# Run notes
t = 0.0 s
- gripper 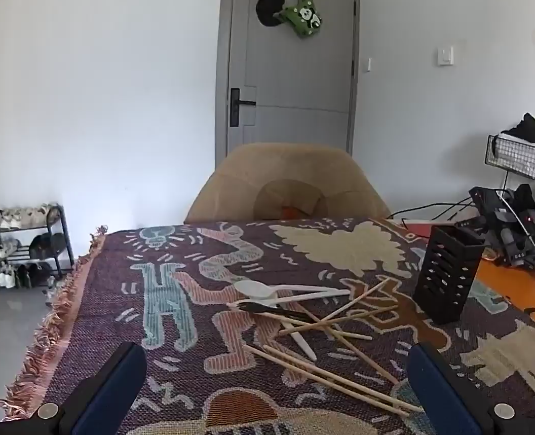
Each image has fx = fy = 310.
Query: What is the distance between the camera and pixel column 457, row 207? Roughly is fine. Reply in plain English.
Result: Pixel column 457, row 207 is at a depth of 1.1 m.
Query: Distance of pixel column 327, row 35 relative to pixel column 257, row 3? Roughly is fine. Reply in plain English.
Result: The actual distance between pixel column 257, row 3 and pixel column 327, row 35 is close to 0.5 m.
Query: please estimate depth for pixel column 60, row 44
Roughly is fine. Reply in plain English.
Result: Along the camera's viewing axis, pixel column 60, row 44 is 1.4 m out.
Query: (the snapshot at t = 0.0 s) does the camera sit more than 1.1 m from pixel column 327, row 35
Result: yes
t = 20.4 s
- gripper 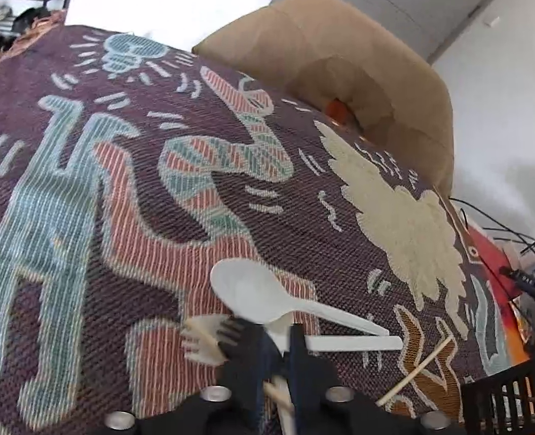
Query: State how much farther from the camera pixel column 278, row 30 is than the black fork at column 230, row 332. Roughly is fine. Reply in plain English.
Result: The difference in camera distance, pixel column 278, row 30 minus the black fork at column 230, row 332, is 0.3 m.
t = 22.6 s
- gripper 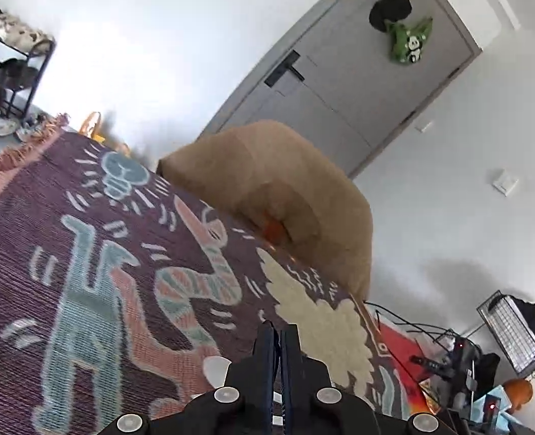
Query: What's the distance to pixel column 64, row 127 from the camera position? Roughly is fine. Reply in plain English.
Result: The distance between the camera and pixel column 64, row 127 comes out to 0.4 m.
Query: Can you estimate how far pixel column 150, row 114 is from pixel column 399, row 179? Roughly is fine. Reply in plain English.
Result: The estimated distance from pixel column 150, row 114 to pixel column 399, row 179 is 1.4 m.
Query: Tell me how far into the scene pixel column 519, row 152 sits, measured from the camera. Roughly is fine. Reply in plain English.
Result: Pixel column 519, row 152 is at a depth of 1.0 m.
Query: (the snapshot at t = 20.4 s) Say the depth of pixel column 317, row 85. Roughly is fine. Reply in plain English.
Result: Seen from the camera, pixel column 317, row 85 lies at a depth of 0.6 m.
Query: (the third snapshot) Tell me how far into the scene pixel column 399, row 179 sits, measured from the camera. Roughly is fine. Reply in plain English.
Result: Relative to the camera, pixel column 399, row 179 sits at a depth of 1.5 m.
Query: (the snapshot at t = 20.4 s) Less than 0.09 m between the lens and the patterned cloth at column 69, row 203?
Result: no
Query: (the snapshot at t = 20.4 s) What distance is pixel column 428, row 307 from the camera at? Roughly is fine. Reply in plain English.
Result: The camera sees pixel column 428, row 307 at a depth of 0.3 m.
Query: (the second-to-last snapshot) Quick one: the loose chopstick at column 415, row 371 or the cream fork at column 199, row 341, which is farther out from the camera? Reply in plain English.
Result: Comparing the cream fork at column 199, row 341 with the loose chopstick at column 415, row 371, the object at greater depth is the loose chopstick.
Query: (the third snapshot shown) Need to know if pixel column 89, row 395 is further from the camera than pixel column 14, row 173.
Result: no
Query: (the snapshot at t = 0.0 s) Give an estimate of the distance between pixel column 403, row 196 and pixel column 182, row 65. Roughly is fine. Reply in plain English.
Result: The distance of pixel column 403, row 196 from pixel column 182, row 65 is about 1.4 m.
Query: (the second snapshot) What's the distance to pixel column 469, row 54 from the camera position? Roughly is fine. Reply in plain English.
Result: Pixel column 469, row 54 appears at a camera distance of 1.2 m.
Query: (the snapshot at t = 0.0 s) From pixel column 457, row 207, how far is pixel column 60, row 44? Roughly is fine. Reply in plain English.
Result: The distance separating pixel column 457, row 207 and pixel column 60, row 44 is roughly 2.3 m.
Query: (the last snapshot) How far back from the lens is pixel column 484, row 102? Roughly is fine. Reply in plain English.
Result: Seen from the camera, pixel column 484, row 102 lies at a depth of 1.3 m.
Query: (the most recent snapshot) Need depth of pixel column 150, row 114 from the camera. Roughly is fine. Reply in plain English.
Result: The camera sees pixel column 150, row 114 at a depth of 1.5 m.
